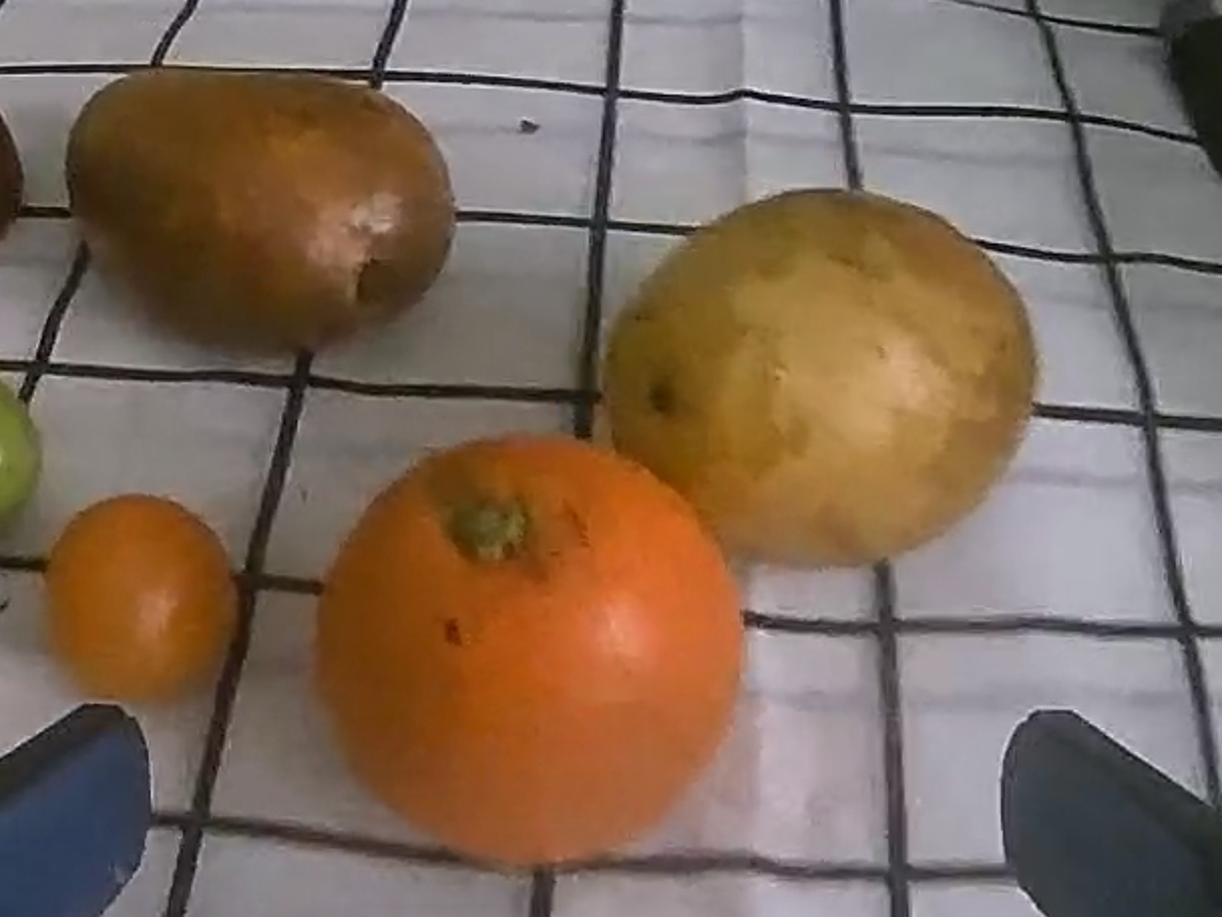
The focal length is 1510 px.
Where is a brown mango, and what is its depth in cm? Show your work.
Pixel: (260, 202)
Edges: (254, 352), (266, 71)
Size in the image = √((266 - 254)² + (352 - 71)²) = 281 px
Real size ≈ 4.6 cm
Distance = focal length · real size / size in the image = 1510 · 4.6 / 281 = 24.7 cm
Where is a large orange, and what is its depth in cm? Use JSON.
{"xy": [531, 644], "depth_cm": 16.2}
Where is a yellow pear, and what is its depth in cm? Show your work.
Pixel: (823, 373)
Edges: (683, 243), (971, 511)
Size in the image = √((971 - 683)² + (511 - 243)²) = 393 px
Real size ≈ 5.3 cm
Distance = focal length · real size / size in the image = 1510 · 5.3 / 393 = 20.4 cm
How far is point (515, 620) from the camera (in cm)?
16.2
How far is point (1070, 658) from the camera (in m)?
0.21
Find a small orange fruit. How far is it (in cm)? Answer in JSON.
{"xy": [143, 600], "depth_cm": 19.3}
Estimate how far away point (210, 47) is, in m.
0.30
